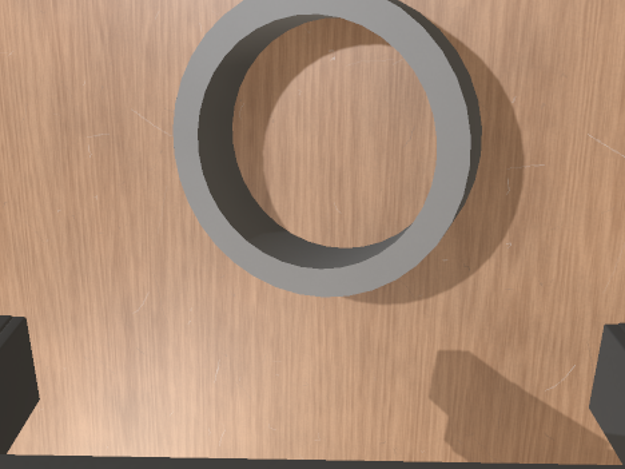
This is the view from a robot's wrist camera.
**Question:** Not the pixel distance, the real one: how far is pixel (466, 449) from pixel (450, 251)?
**Answer:** 7.0 cm

**Question:** Not the pixel distance, the real one: how far is pixel (79, 139) from pixel (500, 83)?
**Answer:** 15.8 cm

**Question:** Not the pixel distance, the real one: how far is pixel (146, 386) from pixel (75, 151)?
**Answer:** 10.0 cm

**Question:** Where along the depth axis is pixel (146, 386), counting from the camera?
**Answer:** 27.6 cm

**Question:** At what distance from the camera does pixel (233, 222) appear?
**Answer:** 21.7 cm

**Question:** i need the depth for pixel (500, 83)
**Answer:** 19.8 cm

**Question:** Between pixel (79, 139) and pixel (450, 251), which is further from where the shot was taken?
**Answer:** pixel (79, 139)

**Question:** Please tell me the depth of pixel (75, 151) as seen from the camera.
**Answer:** 26.0 cm

